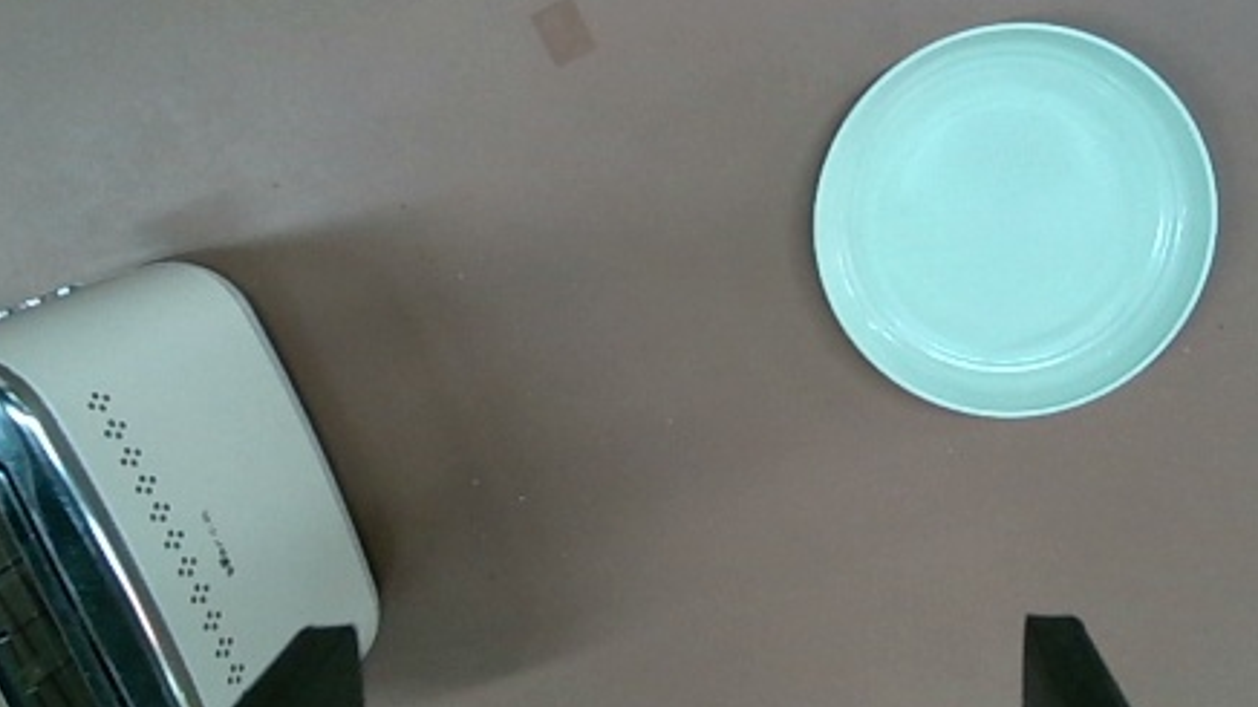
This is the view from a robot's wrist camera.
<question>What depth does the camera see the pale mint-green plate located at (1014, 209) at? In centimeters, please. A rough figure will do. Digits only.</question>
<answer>57</answer>
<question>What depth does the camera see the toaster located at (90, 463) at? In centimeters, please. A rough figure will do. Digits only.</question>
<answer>44</answer>
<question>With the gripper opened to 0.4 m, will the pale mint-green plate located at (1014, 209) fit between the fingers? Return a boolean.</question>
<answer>True</answer>
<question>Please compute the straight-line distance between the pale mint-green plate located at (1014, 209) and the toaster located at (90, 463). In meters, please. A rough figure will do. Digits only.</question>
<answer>0.43</answer>
